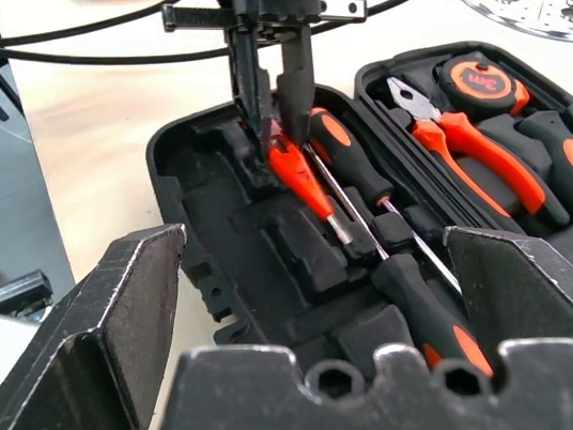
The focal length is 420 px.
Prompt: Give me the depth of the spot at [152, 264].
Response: about 0.079 m

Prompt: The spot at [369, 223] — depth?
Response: about 0.236 m

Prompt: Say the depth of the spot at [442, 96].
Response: about 0.300 m

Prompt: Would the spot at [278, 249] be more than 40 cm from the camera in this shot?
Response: no

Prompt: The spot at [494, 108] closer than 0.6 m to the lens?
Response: yes

